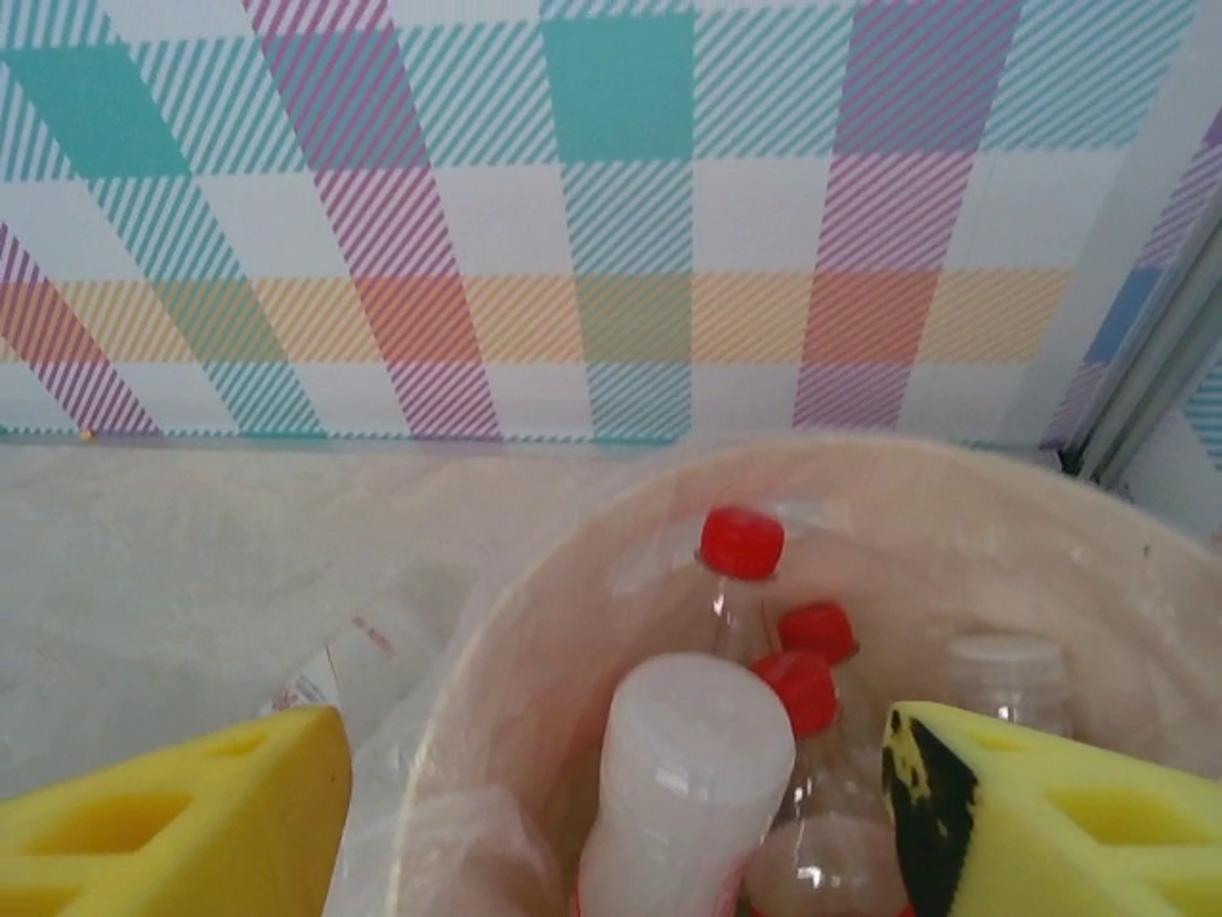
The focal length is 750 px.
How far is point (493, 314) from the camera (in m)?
0.594
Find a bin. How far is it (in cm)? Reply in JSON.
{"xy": [940, 543], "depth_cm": 26.6}
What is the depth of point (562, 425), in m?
0.681
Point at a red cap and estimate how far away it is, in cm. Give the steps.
Pixel: (739, 539)
Edge pixels: (703, 533), (781, 552)
Size in pixels = sqrt((781 - 703)**2 + (552 - 533)**2) = 80 px
Physical size ~ 3.0 cm
Distance = focal length * physical size / size in pixels = 750 * 3.0 / 80 = 28.1 cm
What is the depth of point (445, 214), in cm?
52.9
